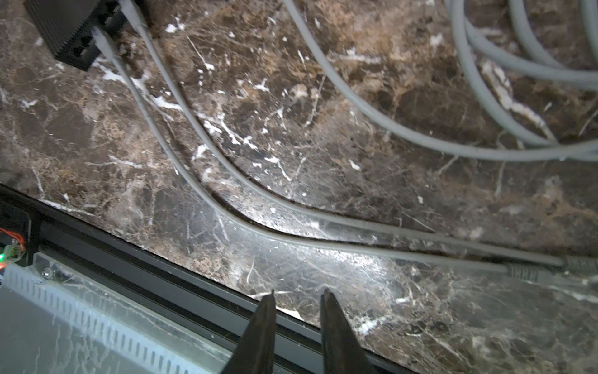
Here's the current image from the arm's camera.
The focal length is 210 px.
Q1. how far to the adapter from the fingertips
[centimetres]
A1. 31.7

